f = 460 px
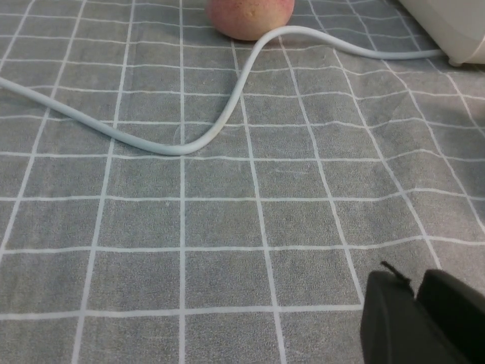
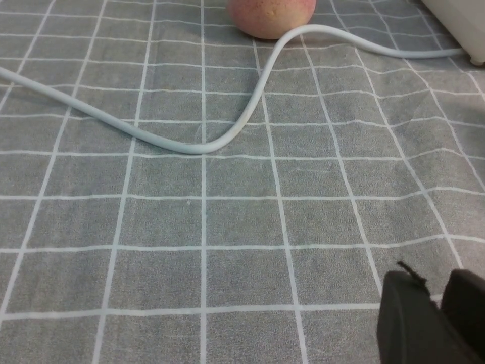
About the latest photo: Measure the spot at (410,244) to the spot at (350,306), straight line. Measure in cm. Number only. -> 6.3
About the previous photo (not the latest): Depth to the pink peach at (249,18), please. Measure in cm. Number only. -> 39.1
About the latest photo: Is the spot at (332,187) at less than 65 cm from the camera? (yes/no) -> yes
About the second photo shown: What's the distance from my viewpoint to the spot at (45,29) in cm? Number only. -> 38.9
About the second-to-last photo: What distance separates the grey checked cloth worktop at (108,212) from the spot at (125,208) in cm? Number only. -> 1.0
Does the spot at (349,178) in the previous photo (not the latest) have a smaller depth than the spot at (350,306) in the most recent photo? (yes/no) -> no
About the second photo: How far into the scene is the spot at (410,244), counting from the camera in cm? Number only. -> 27.2
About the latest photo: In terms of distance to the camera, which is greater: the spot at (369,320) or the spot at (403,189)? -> spot at (403,189)
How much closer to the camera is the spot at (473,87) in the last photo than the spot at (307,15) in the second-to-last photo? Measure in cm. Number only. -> 8.7
